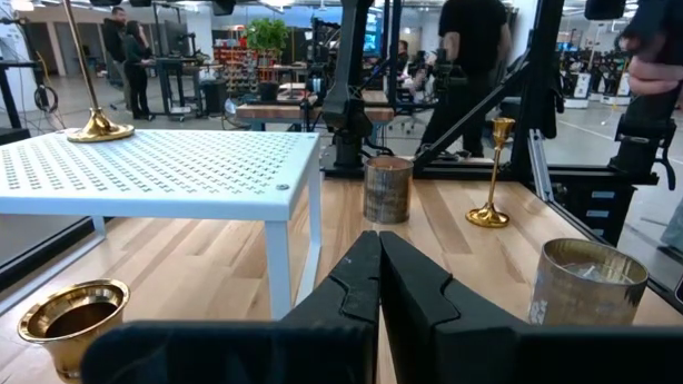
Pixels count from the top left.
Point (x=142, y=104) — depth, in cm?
422.1
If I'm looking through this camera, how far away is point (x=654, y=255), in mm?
2025
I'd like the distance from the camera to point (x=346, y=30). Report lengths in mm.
680
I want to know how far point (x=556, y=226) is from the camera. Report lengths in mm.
616
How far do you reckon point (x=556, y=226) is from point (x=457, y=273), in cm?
26.5
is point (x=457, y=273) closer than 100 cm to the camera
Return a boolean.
True
